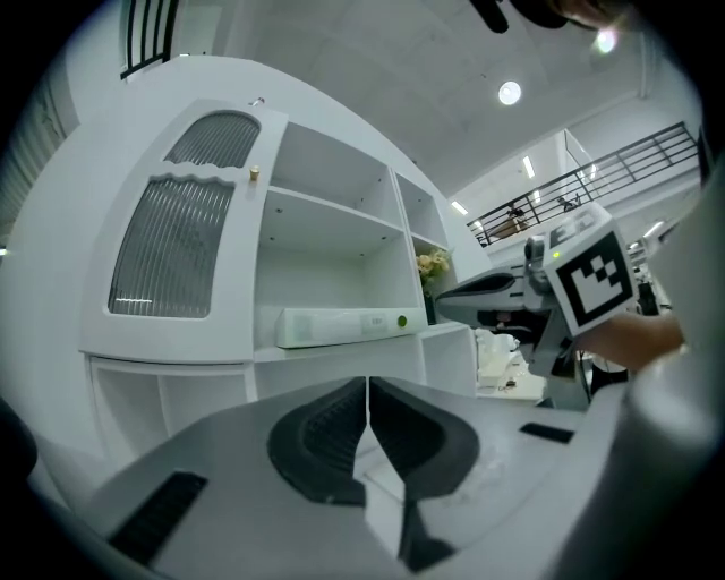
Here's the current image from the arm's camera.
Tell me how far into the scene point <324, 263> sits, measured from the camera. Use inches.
around 23.2 in
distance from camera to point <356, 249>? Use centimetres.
around 59.1 cm
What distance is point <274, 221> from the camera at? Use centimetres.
around 38.7 cm
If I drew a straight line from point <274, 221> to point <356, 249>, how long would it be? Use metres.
around 0.286 m
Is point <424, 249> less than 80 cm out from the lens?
yes
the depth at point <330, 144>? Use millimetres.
around 470 mm
